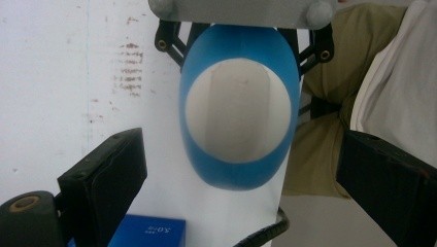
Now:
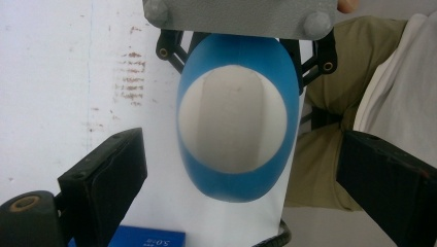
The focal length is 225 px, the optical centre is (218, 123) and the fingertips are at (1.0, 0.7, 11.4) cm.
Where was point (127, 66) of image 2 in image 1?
[125, 57]
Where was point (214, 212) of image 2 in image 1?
[215, 200]
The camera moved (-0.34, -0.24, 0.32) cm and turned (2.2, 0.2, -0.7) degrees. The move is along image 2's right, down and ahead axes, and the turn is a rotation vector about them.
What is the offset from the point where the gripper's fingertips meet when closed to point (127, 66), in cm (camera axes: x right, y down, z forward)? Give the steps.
In image 1: (125, 57)
Lens distortion: small
Without the rotation = (125, 57) rotated by (-2.2, -0.2, 0.7) degrees = (126, 65)
Parallax in x = 126 - 127 = -1 px, too small to triangulate
Estimated depth: about 30.6 cm
Right of the camera: about -12.5 cm
Down from the camera: about -7.9 cm
Offset = (right, down, depth) - fingertips = (-12.5, -7.9, 30.6) - (1.0, 0.7, 11.4) = (-13.5, -8.6, 19.2) cm
Is that point where the fingertips would close? no
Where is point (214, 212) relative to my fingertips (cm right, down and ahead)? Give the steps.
In image 1: (215, 200)
Lens distortion: small
Without the rotation = (215, 200) rotated by (-2.2, -0.2, 0.7) degrees = (213, 210)
Parallax in y = 210 - 212 = -2 px, too small to triangulate
Estimated depth: about 33.7 cm
Right of the camera = (x - centre x) * depth / focal length = (214 - 218) * 33.7 / 225 = -0.6 cm
Down from the camera = (y - centre y) * depth / focal length = (212 - 123) * 33.7 / 225 = 13.3 cm
Offset = (right, down, depth) - fingertips = (-0.6, 13.3, 33.7) - (1.0, 0.7, 11.4) = (-1.6, 12.6, 22.3) cm
Is that point where the fingertips would close? no
